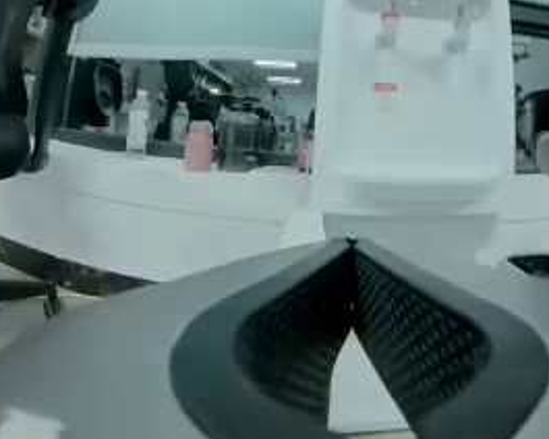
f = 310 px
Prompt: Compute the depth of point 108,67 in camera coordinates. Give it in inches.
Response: 45.3 inches

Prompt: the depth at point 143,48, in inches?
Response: 41.9 inches

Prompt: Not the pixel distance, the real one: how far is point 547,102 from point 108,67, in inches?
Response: 77.1 inches

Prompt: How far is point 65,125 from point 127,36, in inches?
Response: 17.6 inches

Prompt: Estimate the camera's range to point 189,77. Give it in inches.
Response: 43.9 inches

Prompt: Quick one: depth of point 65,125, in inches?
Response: 47.0 inches

